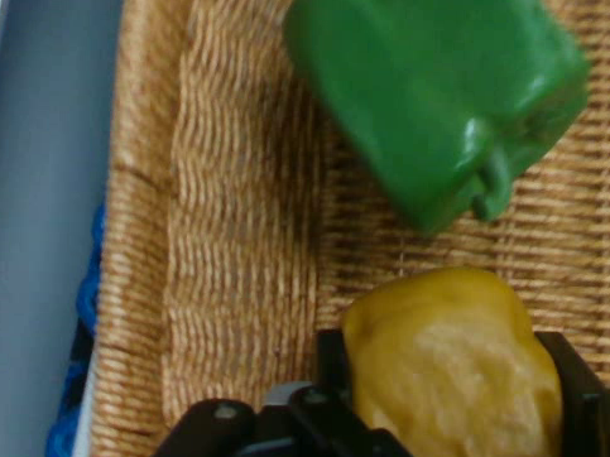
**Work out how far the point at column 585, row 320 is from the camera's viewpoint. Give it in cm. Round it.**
23 cm.

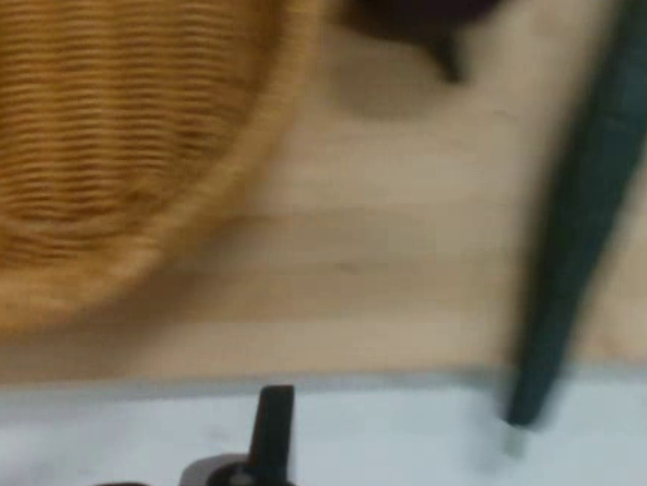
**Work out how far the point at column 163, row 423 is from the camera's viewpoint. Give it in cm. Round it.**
40 cm.

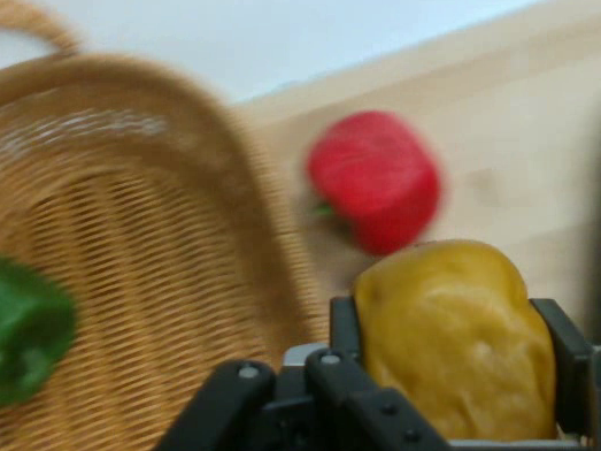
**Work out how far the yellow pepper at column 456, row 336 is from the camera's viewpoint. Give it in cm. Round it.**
15 cm.

